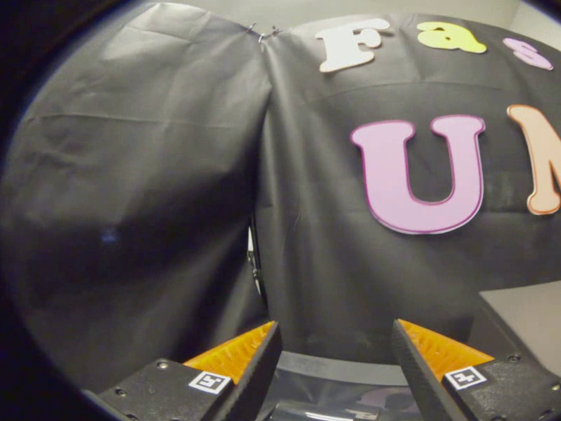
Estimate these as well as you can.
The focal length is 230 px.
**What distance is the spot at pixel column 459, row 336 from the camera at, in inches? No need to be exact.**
7 inches

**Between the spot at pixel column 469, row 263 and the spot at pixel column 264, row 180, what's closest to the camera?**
The spot at pixel column 469, row 263

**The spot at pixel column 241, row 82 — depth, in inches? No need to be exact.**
15 inches

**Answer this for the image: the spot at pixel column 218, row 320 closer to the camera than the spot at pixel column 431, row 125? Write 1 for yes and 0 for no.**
0

